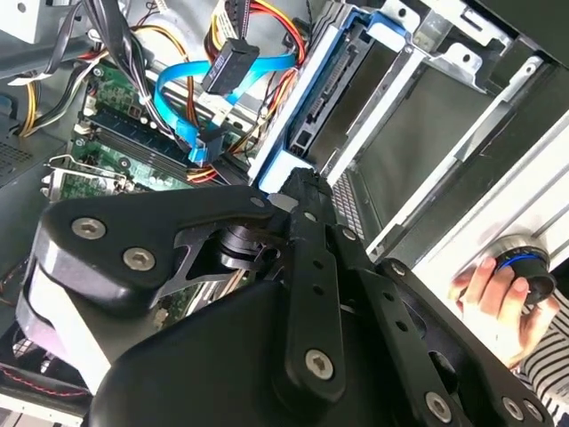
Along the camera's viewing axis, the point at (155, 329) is 7 centimetres out.
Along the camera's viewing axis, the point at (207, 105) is 27 centimetres out.
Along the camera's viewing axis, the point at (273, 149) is 19 centimetres out.
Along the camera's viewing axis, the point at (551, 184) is 36 centimetres out.
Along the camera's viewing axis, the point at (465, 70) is 16 centimetres out.
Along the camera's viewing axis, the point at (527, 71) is 15 centimetres out.
